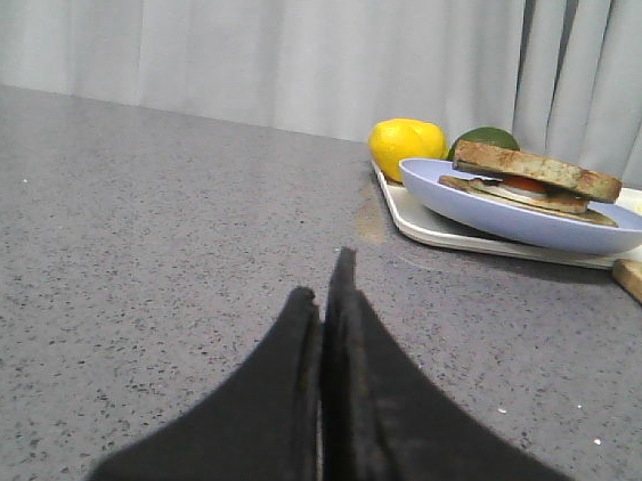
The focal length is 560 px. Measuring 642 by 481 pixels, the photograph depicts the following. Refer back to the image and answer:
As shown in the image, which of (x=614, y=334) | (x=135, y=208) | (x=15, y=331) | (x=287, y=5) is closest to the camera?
(x=15, y=331)

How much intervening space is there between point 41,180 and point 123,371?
0.876 ft

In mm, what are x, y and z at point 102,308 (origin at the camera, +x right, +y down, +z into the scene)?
(-115, 35, 303)

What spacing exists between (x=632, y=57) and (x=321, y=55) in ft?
1.404

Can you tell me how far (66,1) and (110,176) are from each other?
35.5 centimetres

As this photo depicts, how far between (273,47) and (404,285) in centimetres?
47.4

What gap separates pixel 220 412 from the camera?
73 mm

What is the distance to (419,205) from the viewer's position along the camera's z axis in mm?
542

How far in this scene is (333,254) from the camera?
413 mm

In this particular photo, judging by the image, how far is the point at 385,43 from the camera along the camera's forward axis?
73.8 cm

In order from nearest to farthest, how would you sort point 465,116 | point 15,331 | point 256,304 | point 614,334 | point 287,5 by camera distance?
point 15,331
point 256,304
point 614,334
point 287,5
point 465,116

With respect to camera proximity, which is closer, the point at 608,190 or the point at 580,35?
the point at 608,190

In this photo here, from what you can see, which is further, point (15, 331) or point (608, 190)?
point (608, 190)

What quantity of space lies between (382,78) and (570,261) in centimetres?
40.3

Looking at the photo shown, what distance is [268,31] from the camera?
2.397 ft

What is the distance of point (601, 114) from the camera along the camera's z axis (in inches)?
30.87

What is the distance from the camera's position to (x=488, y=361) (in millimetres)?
314

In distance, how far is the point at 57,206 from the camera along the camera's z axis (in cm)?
41.7

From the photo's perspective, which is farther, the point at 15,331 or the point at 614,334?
the point at 614,334

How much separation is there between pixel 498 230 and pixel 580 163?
477 millimetres

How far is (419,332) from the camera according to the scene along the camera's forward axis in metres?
0.332

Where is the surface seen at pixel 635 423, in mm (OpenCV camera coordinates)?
(156, 90, 283)

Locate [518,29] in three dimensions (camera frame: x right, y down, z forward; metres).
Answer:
(0.258, -0.277, 0.714)
